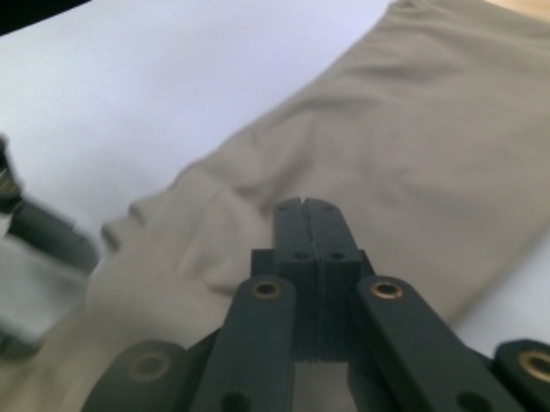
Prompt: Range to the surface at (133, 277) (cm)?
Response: 17.8

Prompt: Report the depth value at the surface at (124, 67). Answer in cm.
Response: 31.7

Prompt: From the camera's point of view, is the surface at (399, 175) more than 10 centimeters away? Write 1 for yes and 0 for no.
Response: 1

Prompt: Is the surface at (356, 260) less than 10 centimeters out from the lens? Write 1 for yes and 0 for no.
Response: 1

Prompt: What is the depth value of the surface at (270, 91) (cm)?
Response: 27.3

